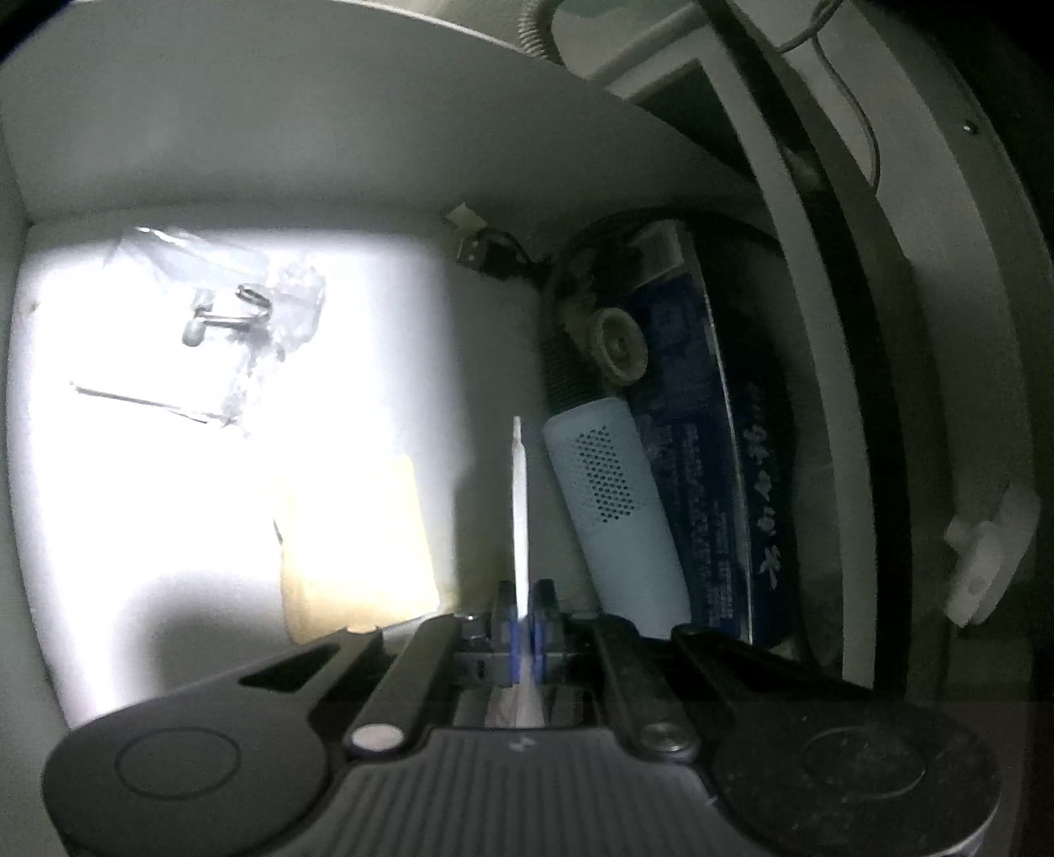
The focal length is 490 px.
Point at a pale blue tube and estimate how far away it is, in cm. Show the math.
Position in the image: (613, 508)
Opposite edges: (577, 536), (663, 507)
Span in pixels = sqrt((663 - 577)^2 + (536 - 507)^2) = 91 px
Actual span: about 4.3 cm
Distance = focal length * actual span / span in pixels = 490 * 4.3 / 91 = 23.2 cm
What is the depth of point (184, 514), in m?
0.123
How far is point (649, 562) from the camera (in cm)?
22.7
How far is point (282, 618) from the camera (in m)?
0.139
